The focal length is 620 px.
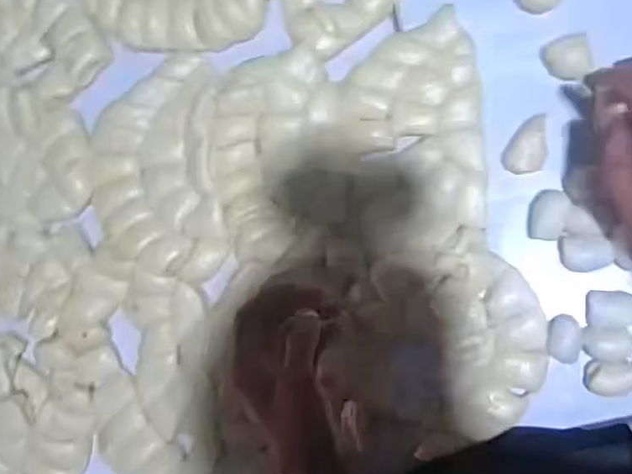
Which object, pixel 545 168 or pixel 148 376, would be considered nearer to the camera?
pixel 545 168

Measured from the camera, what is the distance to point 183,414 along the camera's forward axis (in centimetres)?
57.6

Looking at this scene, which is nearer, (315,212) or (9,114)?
(315,212)

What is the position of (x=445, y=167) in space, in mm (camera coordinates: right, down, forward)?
(113, -60, 529)

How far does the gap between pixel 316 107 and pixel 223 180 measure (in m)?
0.10

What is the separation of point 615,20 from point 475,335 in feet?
1.24

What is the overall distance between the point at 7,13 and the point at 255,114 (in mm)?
258

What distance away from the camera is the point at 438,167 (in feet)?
1.74

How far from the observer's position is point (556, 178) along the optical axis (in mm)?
518

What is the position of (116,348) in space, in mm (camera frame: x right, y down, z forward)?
(-180, 103, 591)

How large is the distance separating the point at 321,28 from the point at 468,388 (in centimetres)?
34.1

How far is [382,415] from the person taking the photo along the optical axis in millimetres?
535

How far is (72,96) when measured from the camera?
618 millimetres

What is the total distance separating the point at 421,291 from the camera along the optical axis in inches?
20.85

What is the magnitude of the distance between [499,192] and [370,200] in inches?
4.44

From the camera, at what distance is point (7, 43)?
624 millimetres

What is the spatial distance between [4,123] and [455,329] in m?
0.45

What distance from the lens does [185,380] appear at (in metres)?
0.58

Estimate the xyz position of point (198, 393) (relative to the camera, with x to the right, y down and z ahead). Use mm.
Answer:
(-104, 142, 573)

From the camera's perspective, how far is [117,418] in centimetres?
58.9

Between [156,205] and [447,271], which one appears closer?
[447,271]
